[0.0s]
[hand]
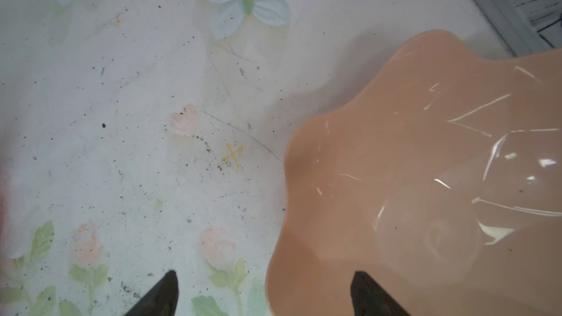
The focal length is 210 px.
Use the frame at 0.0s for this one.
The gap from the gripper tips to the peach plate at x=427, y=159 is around 17.8 centimetres.
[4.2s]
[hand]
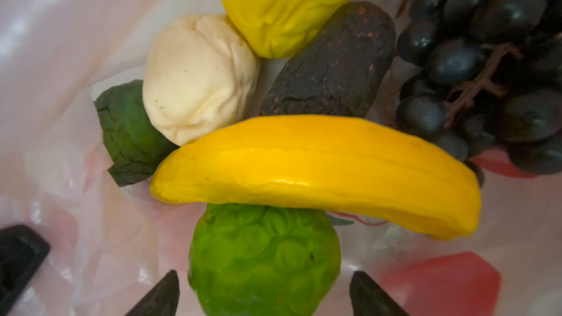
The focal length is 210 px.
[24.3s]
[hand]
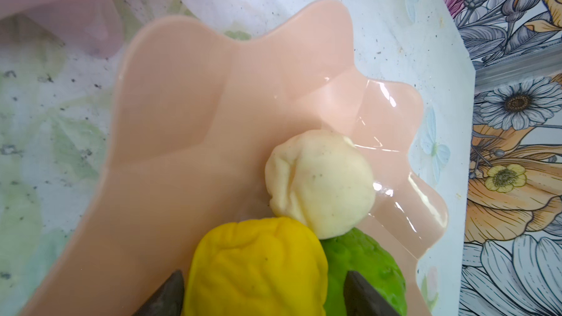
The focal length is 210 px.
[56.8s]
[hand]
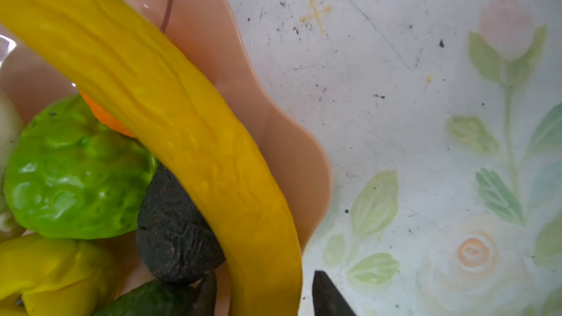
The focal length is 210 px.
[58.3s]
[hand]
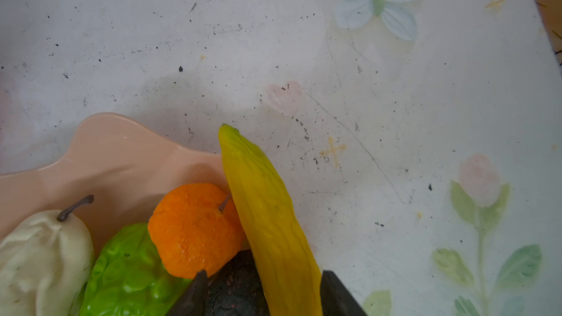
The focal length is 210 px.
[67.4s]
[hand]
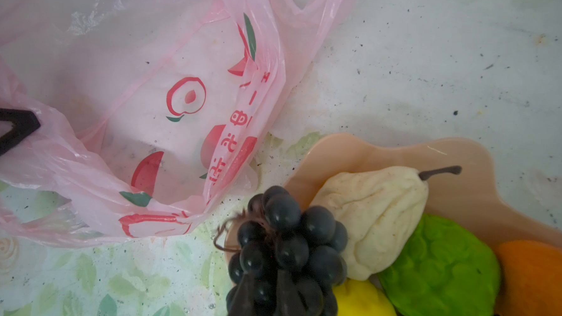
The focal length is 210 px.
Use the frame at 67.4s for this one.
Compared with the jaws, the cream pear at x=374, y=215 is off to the right.
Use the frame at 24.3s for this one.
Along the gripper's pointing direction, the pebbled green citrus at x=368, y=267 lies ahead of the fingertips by 1.9 centimetres.
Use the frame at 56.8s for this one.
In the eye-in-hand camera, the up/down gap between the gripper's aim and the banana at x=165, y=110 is 7.3 centimetres up.
